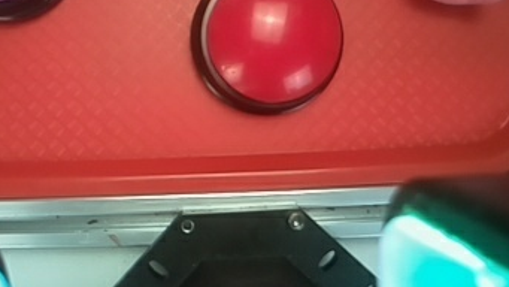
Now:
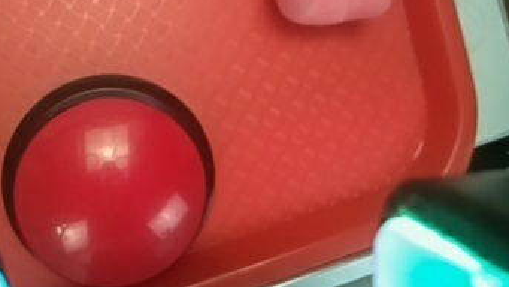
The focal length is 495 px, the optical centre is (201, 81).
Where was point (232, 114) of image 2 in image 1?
[365, 57]
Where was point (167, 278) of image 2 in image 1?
[293, 162]
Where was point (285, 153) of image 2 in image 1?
[399, 96]
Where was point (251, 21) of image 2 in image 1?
out of view
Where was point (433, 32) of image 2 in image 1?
out of view
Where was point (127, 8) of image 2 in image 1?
out of view
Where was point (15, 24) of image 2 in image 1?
out of view
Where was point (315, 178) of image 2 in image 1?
[418, 121]
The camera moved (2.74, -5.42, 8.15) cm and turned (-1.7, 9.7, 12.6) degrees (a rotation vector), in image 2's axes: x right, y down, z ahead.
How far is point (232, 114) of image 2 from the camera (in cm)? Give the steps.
Same point in image 1: (365, 57)
Lens distortion: small
With the camera's turn undone = (365, 57) rotated by (1.7, -9.7, -12.6) degrees = (267, 19)
Parallax in y = 19 - 114 = -95 px
Pixels from centre = 19 - 81 = -62 px
Depth = (focal length * move down - pixels from centre * move ahead) / parallax = (495 * (-5.42) - (-62) * 8.15) / (-95) = (-2682.9 - (-505.3)) / (-95) = -2177.6 / (-95) = 22.9 cm
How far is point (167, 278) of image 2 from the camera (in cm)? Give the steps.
Same point in image 1: (293, 162)
Lens distortion: small
With the camera's turn undone = (293, 162) rotated by (1.7, -9.7, -12.6) degrees = (222, 133)
Parallax in y = 133 - 278 = -145 px
Pixels from centre = 133 - 81 = 52 px
Depth = (focal length * move down - pixels from centre * move ahead) / parallax = (495 * (-5.42) - 52 * 8.15) / (-145) = (-2682.9 - 423.8) / (-145) = -3106.7 / (-145) = 21.4 cm
